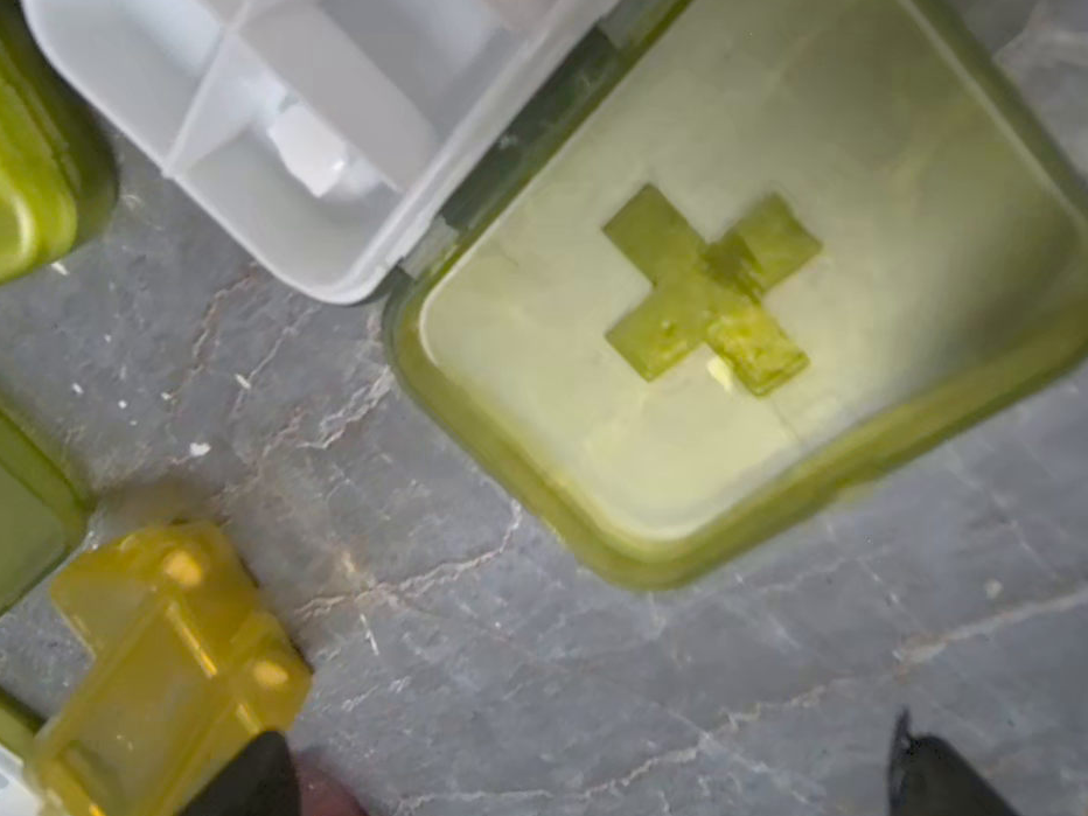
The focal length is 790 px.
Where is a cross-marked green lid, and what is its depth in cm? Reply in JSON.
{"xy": [801, 258], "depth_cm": 12.0}
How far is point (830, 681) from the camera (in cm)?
16.4
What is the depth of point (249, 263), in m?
0.153
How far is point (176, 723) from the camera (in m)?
0.168
